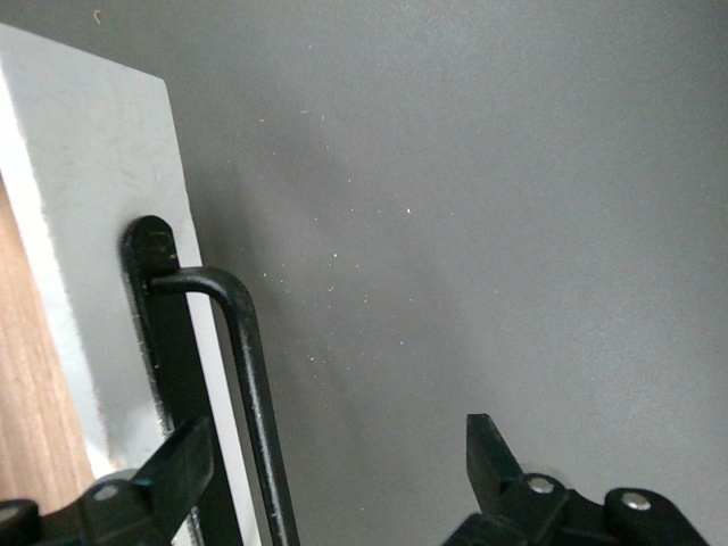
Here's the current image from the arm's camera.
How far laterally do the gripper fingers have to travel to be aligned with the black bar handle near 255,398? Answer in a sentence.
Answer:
Compared with the fingertips, the black bar handle near 255,398 sits off to the side by 3.0 cm left.
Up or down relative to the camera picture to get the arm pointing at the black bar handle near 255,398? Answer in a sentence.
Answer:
Per the wrist feed, pointing the jaws at the black bar handle near 255,398 needs a move up.
